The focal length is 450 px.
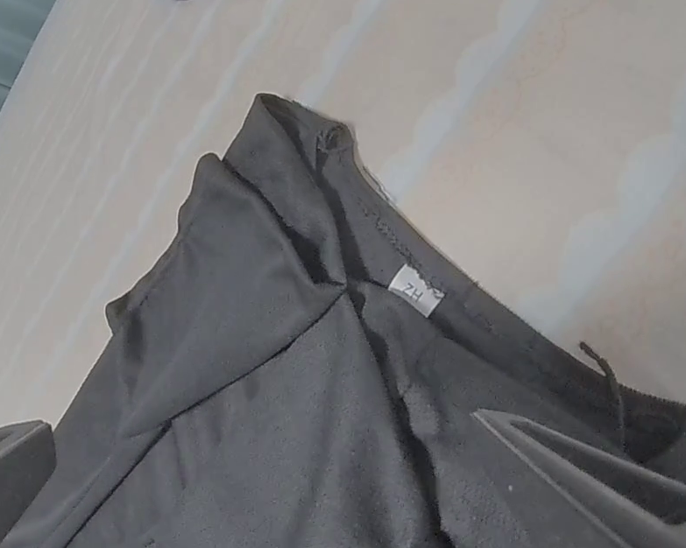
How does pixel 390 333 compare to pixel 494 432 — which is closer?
pixel 494 432

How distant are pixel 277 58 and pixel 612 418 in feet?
0.763

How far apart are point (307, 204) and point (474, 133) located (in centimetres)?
7.3

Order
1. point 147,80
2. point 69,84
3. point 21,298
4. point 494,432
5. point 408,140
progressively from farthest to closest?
point 69,84, point 21,298, point 147,80, point 408,140, point 494,432

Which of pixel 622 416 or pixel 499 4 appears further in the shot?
pixel 499 4

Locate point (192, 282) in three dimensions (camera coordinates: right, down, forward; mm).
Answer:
(-78, 6, 231)

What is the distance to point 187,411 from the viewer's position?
0.729ft

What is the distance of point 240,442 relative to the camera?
7.56 inches

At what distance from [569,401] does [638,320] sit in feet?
0.096

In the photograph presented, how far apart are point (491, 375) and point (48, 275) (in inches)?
17.56

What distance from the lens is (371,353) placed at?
16.2cm

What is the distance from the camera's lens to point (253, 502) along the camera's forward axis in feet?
0.582

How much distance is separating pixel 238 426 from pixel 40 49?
109.9cm

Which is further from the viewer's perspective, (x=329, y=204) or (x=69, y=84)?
(x=69, y=84)

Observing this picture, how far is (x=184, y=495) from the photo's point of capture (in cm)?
20.3

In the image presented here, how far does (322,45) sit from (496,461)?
8.09 inches

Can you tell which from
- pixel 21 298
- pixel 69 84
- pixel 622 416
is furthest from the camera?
pixel 69 84

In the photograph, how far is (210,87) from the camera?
0.280m

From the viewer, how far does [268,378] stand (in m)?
0.191

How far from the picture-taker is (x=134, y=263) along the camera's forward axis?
0.984 feet

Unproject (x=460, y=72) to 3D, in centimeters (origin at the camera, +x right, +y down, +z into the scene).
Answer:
(4.9, -7.8, 16.9)

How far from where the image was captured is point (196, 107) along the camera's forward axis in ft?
0.938

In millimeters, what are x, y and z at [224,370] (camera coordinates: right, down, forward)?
(-53, 45, 205)
